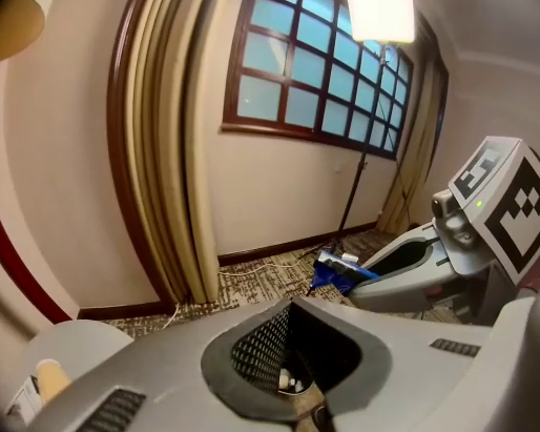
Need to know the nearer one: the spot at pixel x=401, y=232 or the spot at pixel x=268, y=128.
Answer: spot at pixel x=268, y=128
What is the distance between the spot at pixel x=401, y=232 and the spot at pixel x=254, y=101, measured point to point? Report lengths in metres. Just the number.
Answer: 2.205
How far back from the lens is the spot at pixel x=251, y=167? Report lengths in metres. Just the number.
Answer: 0.897
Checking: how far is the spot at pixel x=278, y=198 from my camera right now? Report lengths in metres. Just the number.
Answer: 1.067
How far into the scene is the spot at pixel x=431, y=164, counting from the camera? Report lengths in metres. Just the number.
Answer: 1.351
